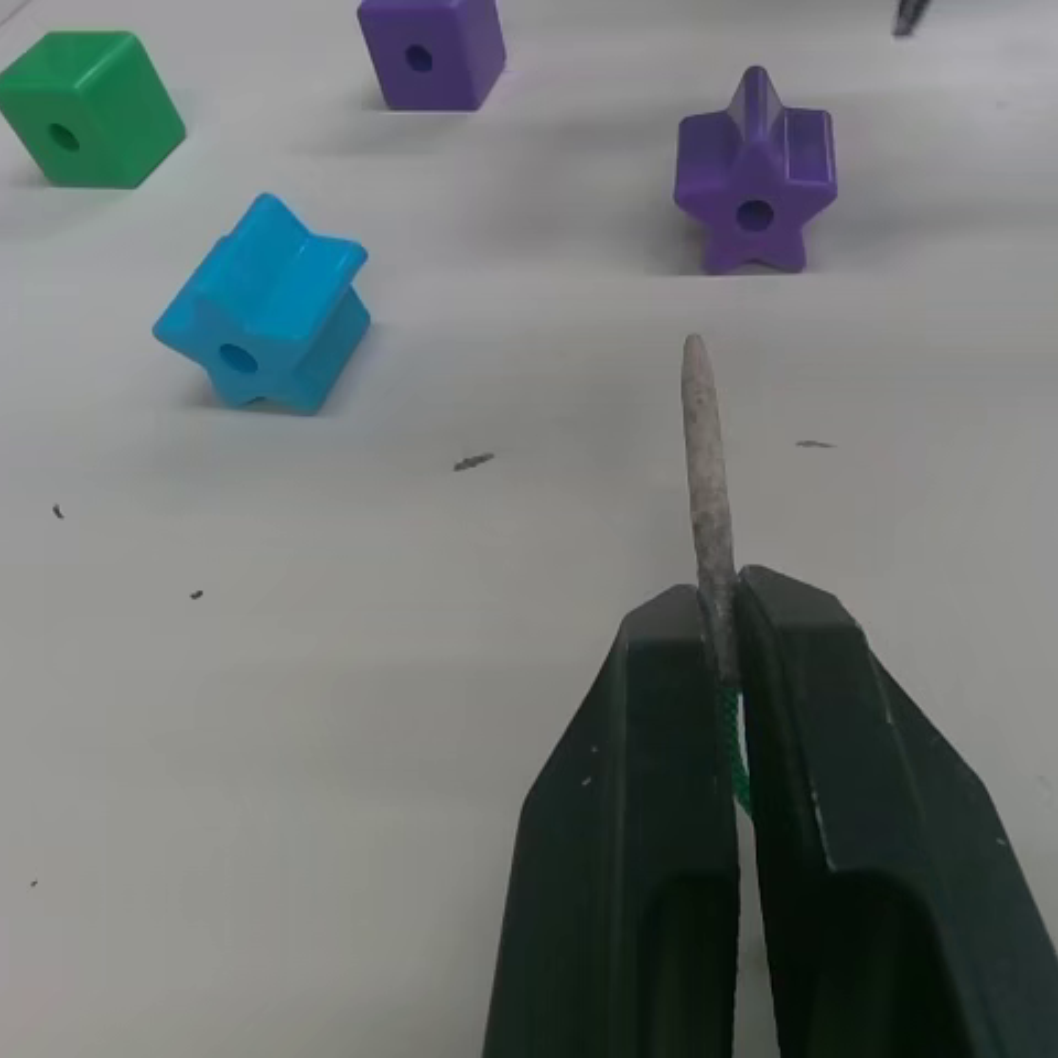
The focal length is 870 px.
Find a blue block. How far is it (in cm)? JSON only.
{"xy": [270, 314], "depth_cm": 14.5}
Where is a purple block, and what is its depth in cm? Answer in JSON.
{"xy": [754, 159], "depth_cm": 15.6}
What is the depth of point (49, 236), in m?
0.209
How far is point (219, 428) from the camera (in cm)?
16.1
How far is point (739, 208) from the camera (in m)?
0.168
